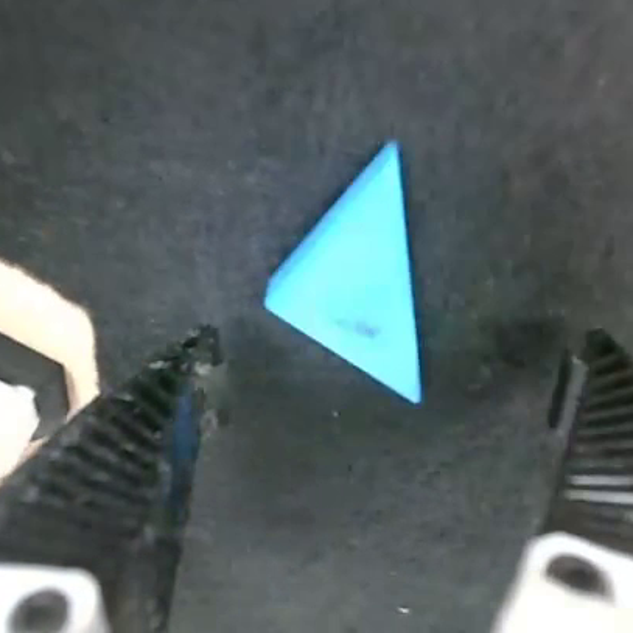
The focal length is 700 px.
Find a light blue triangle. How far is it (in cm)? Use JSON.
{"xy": [355, 279], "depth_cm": 11.9}
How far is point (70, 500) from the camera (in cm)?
8.8
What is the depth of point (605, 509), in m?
0.084
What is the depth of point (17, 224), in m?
0.126
